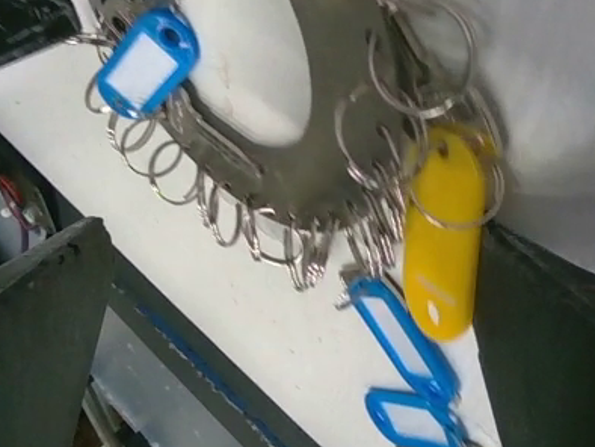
> Between saying the yellow tag seen at [449, 188] is on the photo's right and saying it is on the photo's left, which is the mistake, the first or the second?
the second
> Which of the blue tag seen at [151, 64] or the yellow tag seen at [449, 188] would come nearer the other if slid rightward in the camera's view?
the blue tag
> Applying a synthetic depth-of-field filter focused right near the lens, which would lose less detail, the blue tag seen at [151, 64] or the yellow tag seen at [449, 188]?
the yellow tag
> If air were blown at the blue tag seen at [151, 64] from the outside inward toward the photo's middle, which way would the blue tag seen at [151, 64] be pushed, right or left?
right
